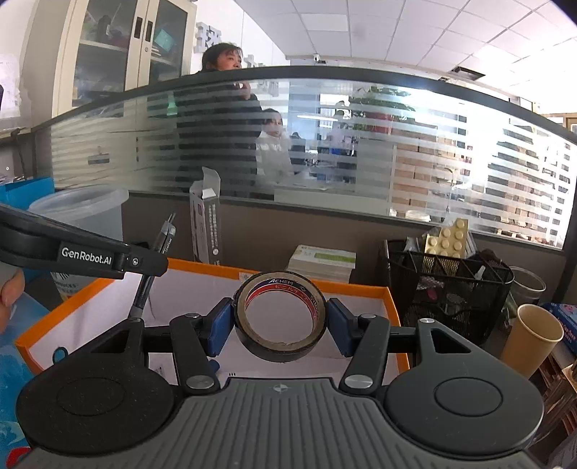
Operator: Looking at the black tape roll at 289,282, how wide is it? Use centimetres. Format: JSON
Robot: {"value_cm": 4.4}
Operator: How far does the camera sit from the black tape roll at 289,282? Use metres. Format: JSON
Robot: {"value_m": 0.147}
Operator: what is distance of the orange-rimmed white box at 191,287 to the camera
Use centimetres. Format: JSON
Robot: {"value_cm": 29.1}
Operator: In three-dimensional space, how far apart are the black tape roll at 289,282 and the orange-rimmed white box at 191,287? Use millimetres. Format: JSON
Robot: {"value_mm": 180}
